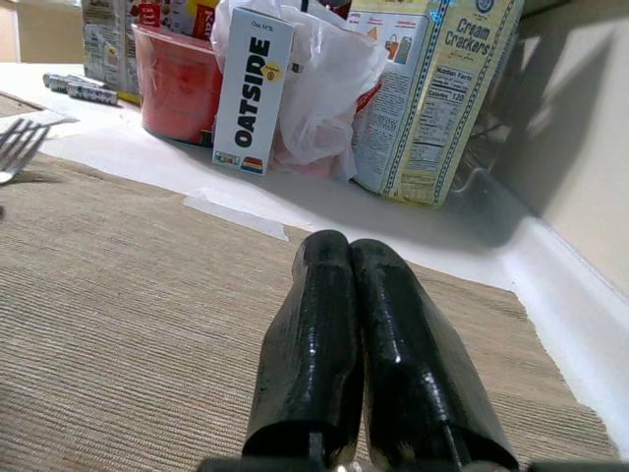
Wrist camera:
Is distance camera to point <74, 370> smaller than 2.9 inches? Yes or no?
no
How far does the camera sit from point <66, 167>, in inches? Roughly is fine. Just the number.
10
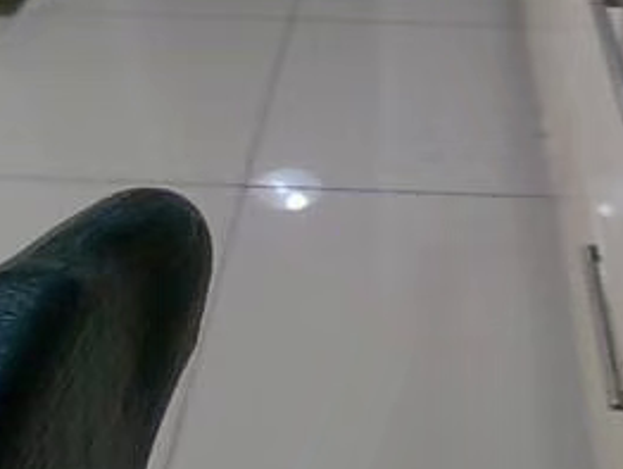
Is distance camera to point <22, 339> smaller than 3.9 inches? Yes or no?
yes
How far does the camera sit from point <621, 101>, in inches? Roughly is fine. Just the number.
26
